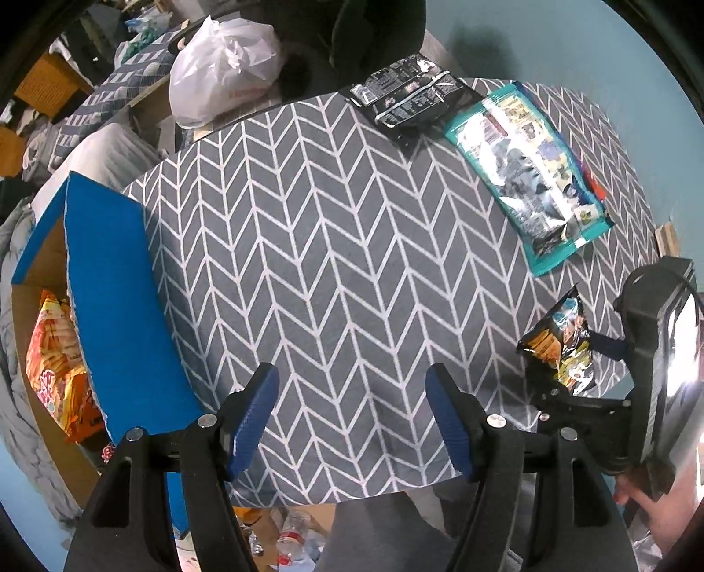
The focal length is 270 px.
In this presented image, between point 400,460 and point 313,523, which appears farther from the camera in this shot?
point 313,523

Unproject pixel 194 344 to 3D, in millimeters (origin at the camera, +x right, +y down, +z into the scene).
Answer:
(-143, 44, 215)

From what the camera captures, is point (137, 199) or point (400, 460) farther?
point (137, 199)

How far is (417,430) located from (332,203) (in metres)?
0.203

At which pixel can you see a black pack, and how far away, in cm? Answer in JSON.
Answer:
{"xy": [409, 97], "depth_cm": 19.0}

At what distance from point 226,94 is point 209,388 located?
0.500 meters

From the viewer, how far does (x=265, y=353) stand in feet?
0.696

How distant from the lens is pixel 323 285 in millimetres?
212

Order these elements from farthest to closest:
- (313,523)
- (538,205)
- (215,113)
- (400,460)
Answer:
(313,523) > (215,113) > (400,460) > (538,205)

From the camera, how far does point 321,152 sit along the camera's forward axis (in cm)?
21.7

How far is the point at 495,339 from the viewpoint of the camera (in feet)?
0.667

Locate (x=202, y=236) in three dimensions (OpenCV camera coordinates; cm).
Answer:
(-13.7, -5.6, 22.0)

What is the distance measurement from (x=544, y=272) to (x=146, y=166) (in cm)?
129.5

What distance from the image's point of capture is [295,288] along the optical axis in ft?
0.700

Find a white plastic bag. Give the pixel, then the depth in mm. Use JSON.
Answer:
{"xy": [225, 84], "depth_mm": 344}

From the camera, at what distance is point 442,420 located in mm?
87

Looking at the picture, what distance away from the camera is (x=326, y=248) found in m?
0.214

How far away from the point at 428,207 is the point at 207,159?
224 millimetres

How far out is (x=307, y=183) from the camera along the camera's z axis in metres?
0.217

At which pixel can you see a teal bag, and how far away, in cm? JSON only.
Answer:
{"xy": [528, 176], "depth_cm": 17.3}
